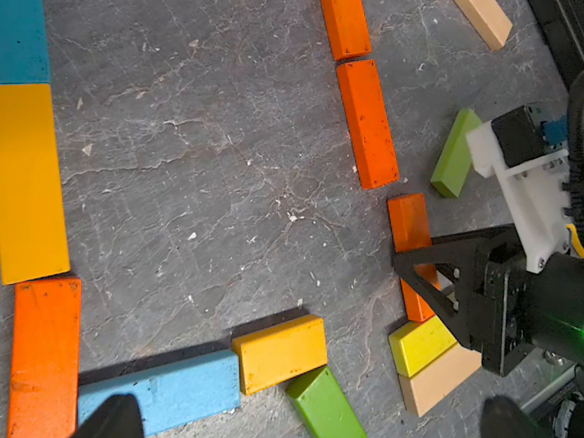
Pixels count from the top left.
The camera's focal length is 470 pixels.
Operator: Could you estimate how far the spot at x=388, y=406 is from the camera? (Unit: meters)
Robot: Close to 0.369 m.
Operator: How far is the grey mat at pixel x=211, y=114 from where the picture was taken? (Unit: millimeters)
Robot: The grey mat at pixel x=211, y=114 sits about 295 mm away.
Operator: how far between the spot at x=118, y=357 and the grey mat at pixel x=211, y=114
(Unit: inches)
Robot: Just about 5.6 in.
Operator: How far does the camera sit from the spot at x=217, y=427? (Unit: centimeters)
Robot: 30.0 cm from the camera.
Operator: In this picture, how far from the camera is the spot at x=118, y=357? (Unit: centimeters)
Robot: Maybe 27.1 cm.
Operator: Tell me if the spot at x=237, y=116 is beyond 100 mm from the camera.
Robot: yes
